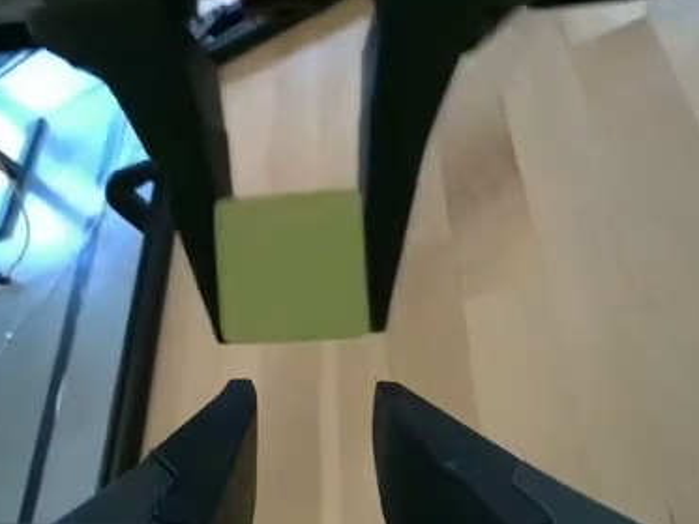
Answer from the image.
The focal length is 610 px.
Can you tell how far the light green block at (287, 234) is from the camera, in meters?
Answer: Estimated at 0.130 meters.
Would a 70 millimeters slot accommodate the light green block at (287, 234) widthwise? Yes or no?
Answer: yes
